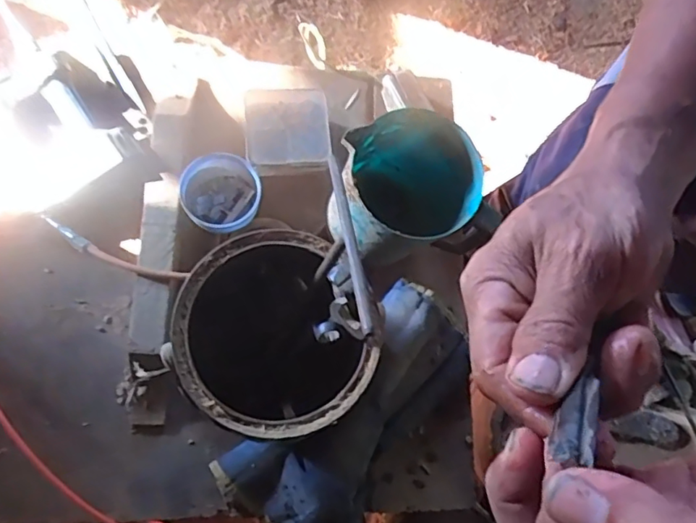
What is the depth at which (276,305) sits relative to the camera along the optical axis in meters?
0.70

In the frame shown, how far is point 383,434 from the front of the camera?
0.66m

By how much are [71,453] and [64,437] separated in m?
0.02

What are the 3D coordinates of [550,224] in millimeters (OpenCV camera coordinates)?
(77, -14, 208)

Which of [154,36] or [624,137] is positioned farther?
[154,36]

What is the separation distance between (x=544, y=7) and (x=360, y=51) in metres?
0.43

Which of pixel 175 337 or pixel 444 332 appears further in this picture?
pixel 444 332

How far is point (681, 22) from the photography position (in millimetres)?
275

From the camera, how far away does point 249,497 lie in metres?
0.62

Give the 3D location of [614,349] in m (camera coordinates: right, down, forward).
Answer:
(0.094, 0.031, 0.193)

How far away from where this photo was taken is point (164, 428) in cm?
66.1

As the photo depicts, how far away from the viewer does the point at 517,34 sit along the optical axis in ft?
4.09

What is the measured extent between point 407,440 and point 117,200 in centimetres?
48.0

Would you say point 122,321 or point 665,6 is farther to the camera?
point 122,321

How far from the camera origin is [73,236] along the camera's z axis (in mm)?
658

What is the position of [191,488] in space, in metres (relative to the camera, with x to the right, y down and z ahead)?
(-0.187, 0.270, 0.652)

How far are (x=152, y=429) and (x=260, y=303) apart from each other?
198 mm

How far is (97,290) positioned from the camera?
0.70 meters

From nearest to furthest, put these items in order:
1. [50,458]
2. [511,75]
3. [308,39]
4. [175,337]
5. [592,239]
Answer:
[592,239] → [175,337] → [50,458] → [308,39] → [511,75]

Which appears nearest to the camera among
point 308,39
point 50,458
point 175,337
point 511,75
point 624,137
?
point 624,137

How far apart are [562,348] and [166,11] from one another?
1.32m

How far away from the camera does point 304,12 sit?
1.26 meters

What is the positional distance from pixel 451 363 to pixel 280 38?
2.985ft
